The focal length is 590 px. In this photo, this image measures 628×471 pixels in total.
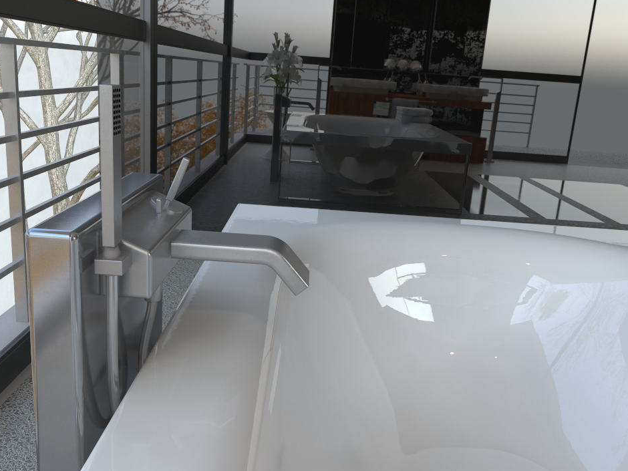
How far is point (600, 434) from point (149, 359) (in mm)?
1133

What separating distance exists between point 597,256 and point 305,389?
3.13ft

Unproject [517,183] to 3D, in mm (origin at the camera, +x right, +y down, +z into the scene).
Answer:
(1024, -263, 2982)

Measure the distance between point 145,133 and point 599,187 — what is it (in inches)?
89.4

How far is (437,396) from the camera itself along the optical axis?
1588mm

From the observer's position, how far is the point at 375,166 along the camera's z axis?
296 centimetres

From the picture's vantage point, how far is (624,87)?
9.36ft

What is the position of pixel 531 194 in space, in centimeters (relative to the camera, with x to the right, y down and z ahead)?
(110, -21, 300)

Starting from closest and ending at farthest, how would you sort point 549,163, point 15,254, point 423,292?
point 423,292 < point 549,163 < point 15,254

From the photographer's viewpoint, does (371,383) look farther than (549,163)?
No

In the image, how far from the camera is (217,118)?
290cm

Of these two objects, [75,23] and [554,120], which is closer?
[75,23]

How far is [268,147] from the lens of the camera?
2.94 metres

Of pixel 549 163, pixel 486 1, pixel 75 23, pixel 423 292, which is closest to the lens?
pixel 423 292

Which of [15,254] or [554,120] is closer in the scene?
[554,120]

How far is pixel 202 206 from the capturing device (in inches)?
119

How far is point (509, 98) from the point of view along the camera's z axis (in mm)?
2870

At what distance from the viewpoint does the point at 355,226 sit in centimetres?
166

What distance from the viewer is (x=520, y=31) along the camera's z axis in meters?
2.79

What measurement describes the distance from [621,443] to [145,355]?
1.11 m

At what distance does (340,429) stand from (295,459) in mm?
442

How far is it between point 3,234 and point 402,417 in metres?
2.01

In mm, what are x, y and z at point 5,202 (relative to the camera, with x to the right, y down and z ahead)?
(-1381, -146, 2641)
